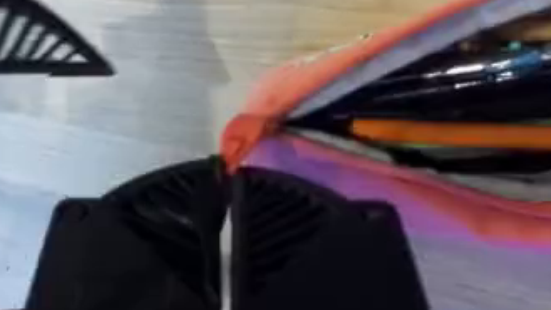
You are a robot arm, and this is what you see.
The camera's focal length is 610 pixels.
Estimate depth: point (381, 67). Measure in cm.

Its depth is about 23.5 cm.

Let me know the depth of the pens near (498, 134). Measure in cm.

Depth: 26.3 cm.

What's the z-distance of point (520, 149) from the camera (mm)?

266 mm, roughly.

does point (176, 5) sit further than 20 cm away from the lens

yep

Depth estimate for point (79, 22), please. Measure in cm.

Maybe 37.7 cm.

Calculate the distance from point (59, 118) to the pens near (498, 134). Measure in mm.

Roughly 260 mm in a straight line.

